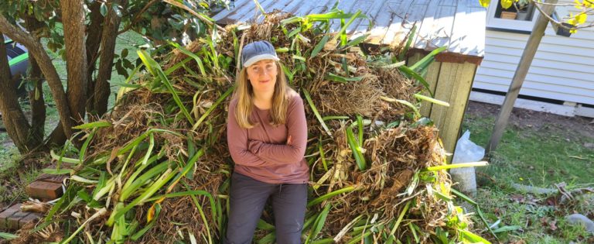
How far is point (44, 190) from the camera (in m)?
2.55
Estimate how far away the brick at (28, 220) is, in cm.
248.8
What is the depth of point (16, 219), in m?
2.51
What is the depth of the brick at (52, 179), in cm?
268.2
